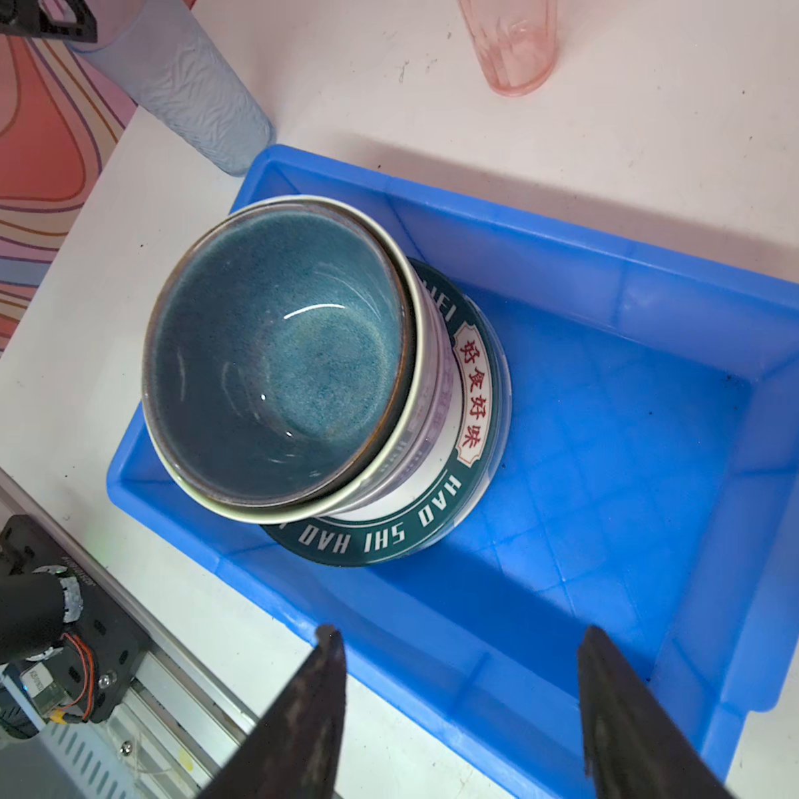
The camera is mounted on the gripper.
[request] If I slice the image with a vertical cut through the gripper, which piece, left or right, would not contain the pink tumbler?
[reply] left
[request] Before grasping, the arm should get the dark blue bowl seen at (x=277, y=347) into the image centre. Should the camera yaw left or right?
[reply] left
